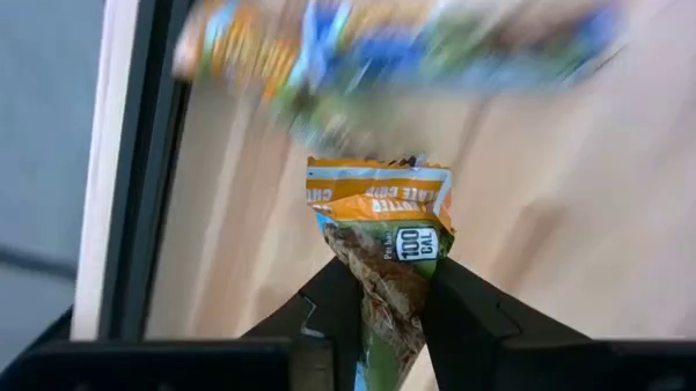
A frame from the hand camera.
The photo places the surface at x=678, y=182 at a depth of 19.7cm.
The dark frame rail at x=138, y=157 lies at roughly 17.1cm from the camera.
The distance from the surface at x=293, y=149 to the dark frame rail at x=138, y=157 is 7.0cm.
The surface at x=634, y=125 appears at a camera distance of 18.6cm.
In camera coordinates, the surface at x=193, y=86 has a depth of 17.8cm.
